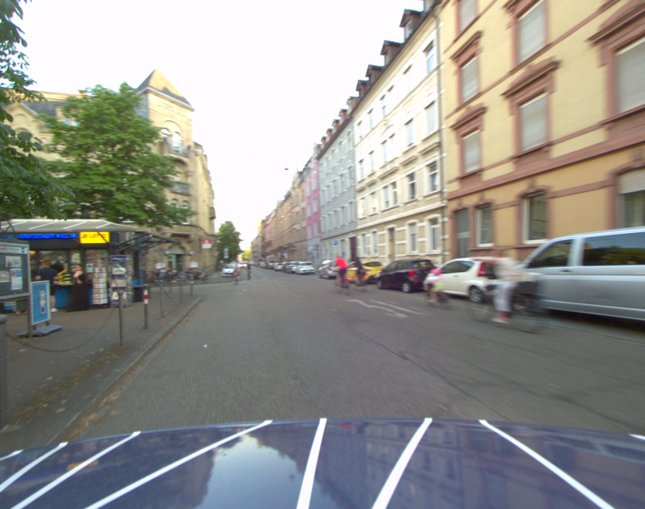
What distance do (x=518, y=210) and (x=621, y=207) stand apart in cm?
354

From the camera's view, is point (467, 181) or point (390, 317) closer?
point (390, 317)

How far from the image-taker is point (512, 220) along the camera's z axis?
523 inches

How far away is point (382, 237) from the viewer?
83.4ft

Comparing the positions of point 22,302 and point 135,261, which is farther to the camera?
point 135,261

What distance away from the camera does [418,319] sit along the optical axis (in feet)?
26.8

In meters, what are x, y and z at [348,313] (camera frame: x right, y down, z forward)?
(0.79, 1.77, 9.16)

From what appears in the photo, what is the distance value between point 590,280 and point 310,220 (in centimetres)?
4542

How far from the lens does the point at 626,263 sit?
634 cm

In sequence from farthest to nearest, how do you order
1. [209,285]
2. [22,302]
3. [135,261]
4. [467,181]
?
[209,285] > [467,181] > [135,261] > [22,302]

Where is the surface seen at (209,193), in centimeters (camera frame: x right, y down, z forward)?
(-1495, -804, 4152)

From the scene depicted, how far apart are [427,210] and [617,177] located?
9726 mm

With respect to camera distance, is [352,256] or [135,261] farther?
[352,256]

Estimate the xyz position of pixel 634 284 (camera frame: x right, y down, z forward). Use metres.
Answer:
(5.41, 0.53, 5.32)

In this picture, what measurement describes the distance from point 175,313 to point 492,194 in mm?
14090

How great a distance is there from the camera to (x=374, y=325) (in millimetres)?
7506

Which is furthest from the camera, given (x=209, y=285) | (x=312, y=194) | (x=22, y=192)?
(x=312, y=194)

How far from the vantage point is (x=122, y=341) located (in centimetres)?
670

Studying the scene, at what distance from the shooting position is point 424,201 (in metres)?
19.6

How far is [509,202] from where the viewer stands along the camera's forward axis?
44.0 ft

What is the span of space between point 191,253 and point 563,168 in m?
29.0

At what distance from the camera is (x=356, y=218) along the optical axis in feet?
101

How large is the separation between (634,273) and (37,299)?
1183 cm
